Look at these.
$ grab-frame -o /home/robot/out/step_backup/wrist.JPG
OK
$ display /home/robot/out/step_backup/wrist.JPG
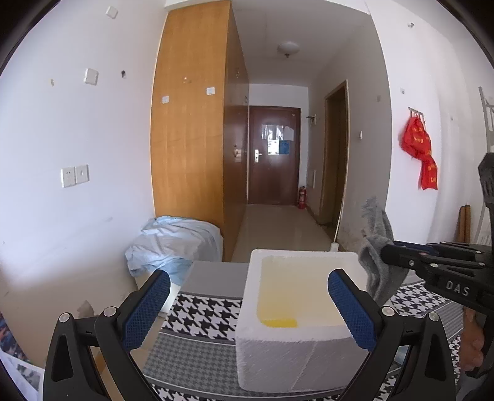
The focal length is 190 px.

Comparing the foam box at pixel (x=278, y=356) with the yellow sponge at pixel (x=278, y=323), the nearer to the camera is the foam box.
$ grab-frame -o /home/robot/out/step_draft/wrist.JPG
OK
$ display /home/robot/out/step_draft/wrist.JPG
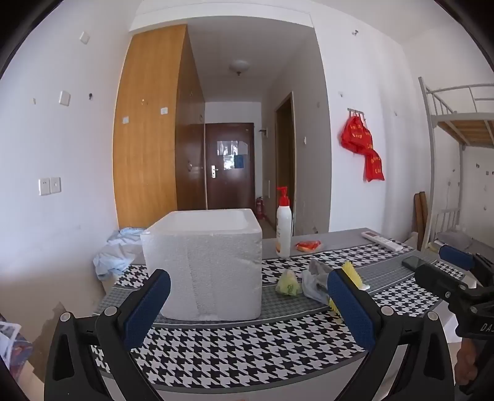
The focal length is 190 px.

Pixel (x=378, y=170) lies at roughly one hundred forty centimetres from the camera.
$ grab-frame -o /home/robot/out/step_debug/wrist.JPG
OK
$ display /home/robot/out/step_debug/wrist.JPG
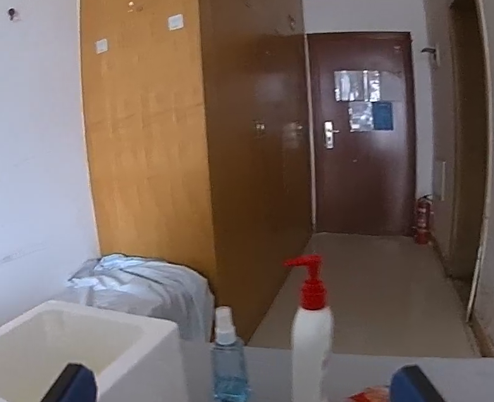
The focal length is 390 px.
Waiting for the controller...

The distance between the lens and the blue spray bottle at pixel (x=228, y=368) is forty-two centimetres.
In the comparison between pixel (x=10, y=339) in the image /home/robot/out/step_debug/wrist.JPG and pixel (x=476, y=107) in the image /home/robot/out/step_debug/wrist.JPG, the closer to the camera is pixel (x=10, y=339) in the image /home/robot/out/step_debug/wrist.JPG.
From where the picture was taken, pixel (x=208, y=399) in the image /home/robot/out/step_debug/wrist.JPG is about forty-four centimetres away.
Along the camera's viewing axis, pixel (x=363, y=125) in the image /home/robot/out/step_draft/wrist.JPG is one hundred thirty-nine centimetres out.
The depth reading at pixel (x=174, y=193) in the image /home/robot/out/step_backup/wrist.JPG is one hundred forty-one centimetres.
